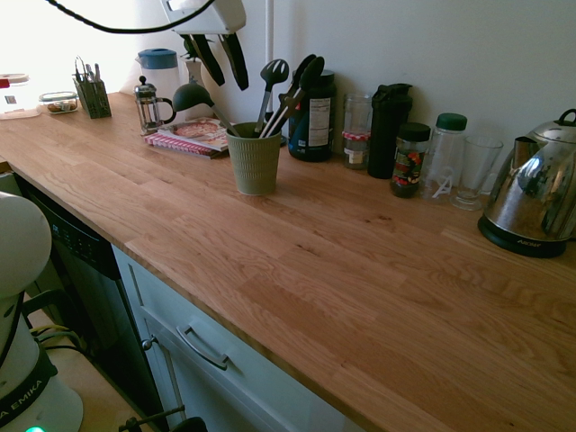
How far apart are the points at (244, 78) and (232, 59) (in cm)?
4.0
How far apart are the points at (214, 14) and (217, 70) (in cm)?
15.1
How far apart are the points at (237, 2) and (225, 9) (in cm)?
2.2
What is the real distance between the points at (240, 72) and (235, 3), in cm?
11.4
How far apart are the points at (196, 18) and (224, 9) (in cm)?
8.7
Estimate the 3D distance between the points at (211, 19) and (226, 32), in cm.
3.2
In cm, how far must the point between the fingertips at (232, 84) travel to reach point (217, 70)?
4.3
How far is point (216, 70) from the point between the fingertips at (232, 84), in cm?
4.4
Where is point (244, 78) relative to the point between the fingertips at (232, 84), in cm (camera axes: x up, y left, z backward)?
-0.6, -2.6, 4.0
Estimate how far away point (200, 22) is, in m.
0.556
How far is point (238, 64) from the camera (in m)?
0.585
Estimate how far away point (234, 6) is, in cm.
49.9
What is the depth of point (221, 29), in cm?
52.0
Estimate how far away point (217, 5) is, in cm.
48.6
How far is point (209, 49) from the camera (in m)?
0.634
